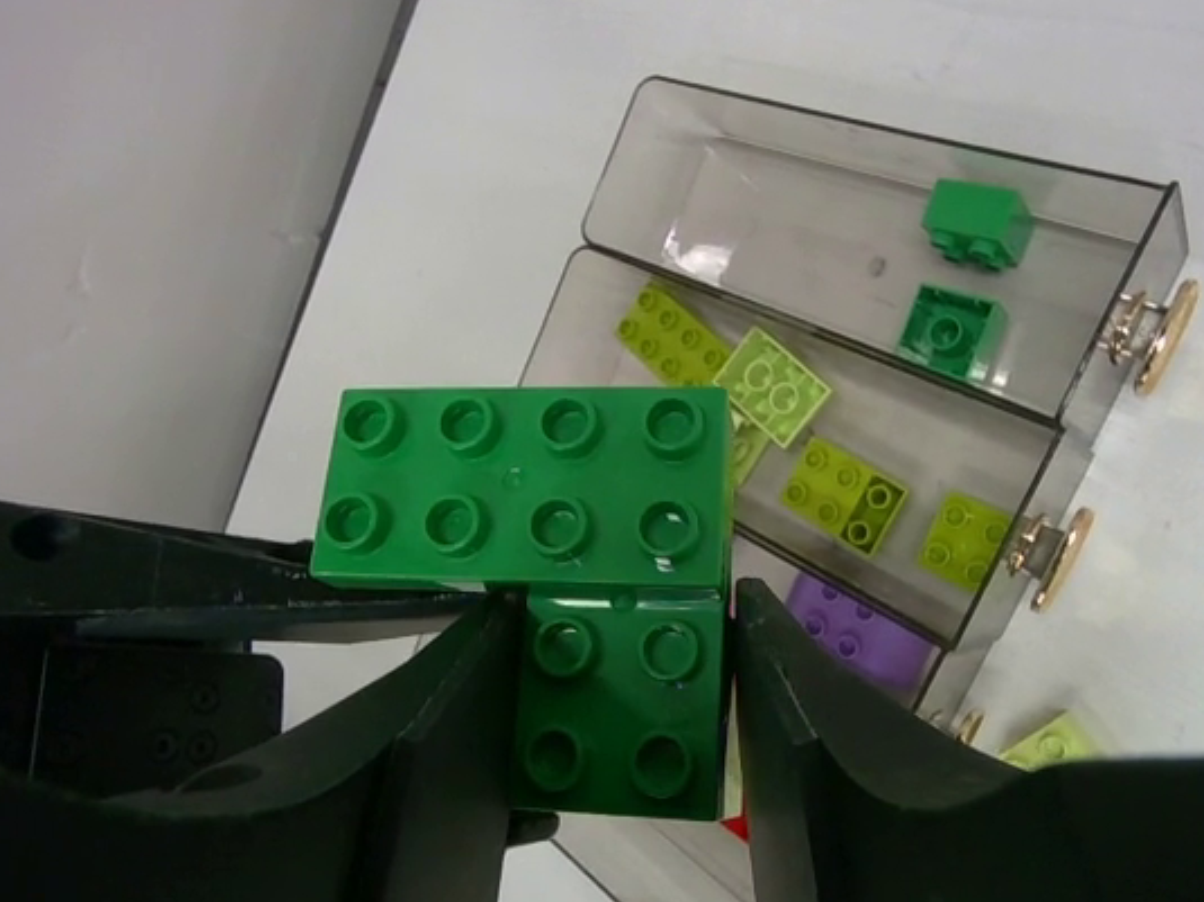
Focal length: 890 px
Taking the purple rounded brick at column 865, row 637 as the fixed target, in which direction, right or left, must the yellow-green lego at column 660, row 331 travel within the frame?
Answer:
right
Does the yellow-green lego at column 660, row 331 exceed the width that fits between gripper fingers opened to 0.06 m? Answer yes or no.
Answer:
no
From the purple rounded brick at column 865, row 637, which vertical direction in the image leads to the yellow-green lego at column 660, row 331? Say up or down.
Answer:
up
